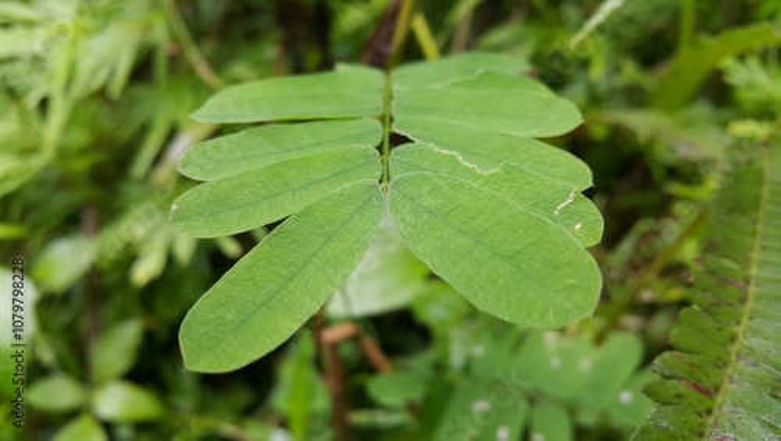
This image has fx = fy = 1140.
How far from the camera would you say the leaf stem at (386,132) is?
22.1 centimeters
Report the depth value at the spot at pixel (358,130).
22.0 centimeters
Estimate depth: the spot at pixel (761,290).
22.5 centimeters
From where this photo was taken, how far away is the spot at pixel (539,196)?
18.6 centimeters
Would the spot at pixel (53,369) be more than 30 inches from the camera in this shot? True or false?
False
